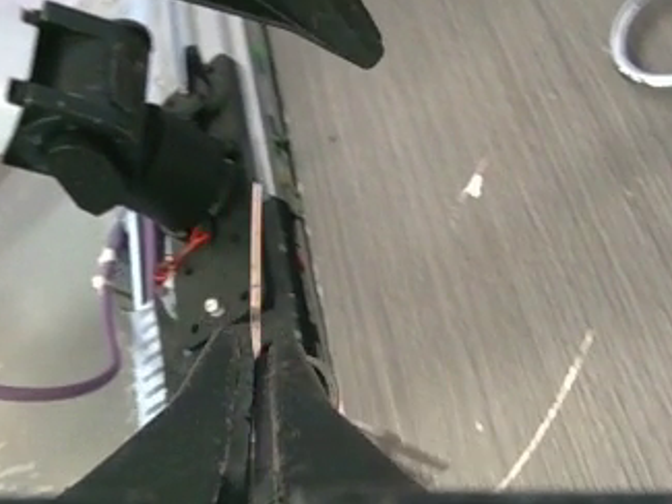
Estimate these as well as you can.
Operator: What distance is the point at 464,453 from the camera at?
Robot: Depth: 14.9 inches.
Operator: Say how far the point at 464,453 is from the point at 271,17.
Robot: Somewhere around 8.0 inches.
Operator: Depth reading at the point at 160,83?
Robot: Estimated at 25.4 inches.
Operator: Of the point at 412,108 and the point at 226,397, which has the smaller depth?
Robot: The point at 226,397, I think.
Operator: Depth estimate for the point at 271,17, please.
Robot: 10.6 inches.
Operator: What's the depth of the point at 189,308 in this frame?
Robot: Close to 20.3 inches.
